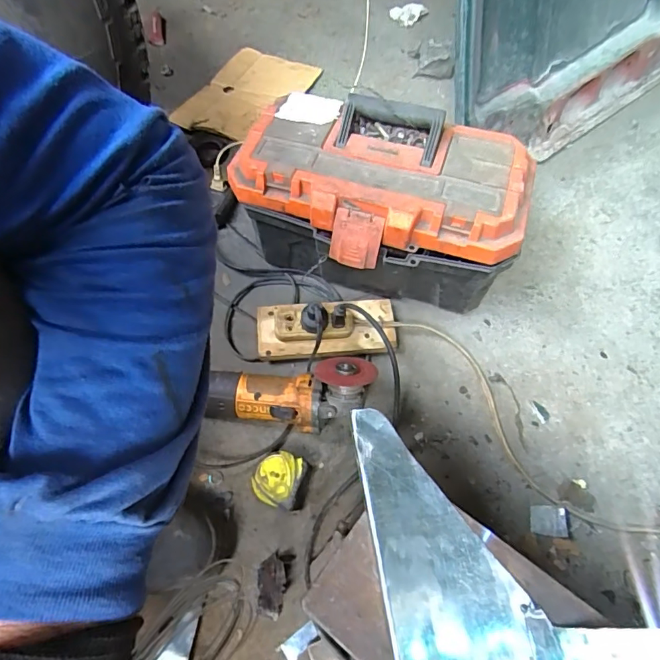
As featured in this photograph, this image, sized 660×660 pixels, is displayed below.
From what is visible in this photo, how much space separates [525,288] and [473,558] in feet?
1.69

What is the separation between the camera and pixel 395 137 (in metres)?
0.63

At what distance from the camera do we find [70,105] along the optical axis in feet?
0.69

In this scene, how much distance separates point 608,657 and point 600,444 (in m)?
0.38

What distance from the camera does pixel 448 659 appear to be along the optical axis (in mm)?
303

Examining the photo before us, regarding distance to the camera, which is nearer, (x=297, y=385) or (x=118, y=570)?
(x=118, y=570)

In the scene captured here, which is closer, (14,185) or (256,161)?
(14,185)

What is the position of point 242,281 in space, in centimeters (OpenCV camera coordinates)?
(-14.2, -7.8, 75.4)

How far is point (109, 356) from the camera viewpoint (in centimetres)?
21.1

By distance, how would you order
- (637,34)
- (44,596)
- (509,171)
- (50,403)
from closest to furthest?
(44,596) → (50,403) → (509,171) → (637,34)

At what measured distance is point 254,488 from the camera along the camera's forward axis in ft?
1.90

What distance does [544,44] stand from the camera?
76.5 cm

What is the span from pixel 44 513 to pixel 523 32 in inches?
34.30

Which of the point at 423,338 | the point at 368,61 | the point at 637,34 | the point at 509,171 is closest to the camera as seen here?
the point at 509,171

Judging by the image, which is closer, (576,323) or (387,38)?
(576,323)

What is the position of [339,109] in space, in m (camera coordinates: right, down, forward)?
(0.014, -0.308, 0.649)

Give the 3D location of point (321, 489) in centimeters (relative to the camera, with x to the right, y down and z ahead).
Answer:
(-1.1, 20.6, 60.3)

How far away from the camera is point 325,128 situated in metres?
0.62

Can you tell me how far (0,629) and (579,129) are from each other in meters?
1.08

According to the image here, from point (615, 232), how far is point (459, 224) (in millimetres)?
417

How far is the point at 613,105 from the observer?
0.94 metres

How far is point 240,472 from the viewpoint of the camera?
2.014 feet

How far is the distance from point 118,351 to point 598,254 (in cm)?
79.5
